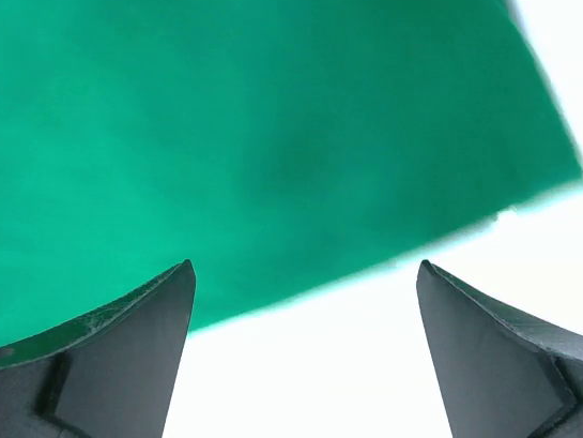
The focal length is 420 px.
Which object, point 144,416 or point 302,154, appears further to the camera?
point 302,154

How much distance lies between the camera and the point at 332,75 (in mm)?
136

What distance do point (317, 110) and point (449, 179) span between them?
0.172 feet

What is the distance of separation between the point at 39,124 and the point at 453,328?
0.17 m

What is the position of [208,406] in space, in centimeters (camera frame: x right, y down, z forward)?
(-4.8, 10.8, 24.3)

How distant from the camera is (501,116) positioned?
131 mm

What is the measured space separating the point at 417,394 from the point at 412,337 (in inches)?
1.43

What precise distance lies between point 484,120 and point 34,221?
0.19m

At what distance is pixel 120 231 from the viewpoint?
7.42 inches

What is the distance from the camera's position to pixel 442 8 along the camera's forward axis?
120 mm

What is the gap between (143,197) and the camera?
17.6 cm

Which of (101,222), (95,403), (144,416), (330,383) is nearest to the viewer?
(95,403)

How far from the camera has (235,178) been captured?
163 mm

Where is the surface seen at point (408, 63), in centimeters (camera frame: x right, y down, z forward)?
(3.7, -4.9, 13.0)

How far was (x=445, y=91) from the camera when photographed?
0.13 m

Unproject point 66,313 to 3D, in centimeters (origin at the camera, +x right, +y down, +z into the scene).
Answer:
(-11.6, 4.8, 21.9)

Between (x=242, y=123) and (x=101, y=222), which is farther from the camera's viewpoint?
(x=101, y=222)

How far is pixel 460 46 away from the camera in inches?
4.88

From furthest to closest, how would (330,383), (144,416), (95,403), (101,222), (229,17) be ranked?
(330,383)
(101,222)
(229,17)
(144,416)
(95,403)

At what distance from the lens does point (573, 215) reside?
5.56 inches

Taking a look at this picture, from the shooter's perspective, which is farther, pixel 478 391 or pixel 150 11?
pixel 150 11

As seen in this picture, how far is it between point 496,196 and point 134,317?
0.12 metres

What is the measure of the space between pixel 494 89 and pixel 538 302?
0.09 m
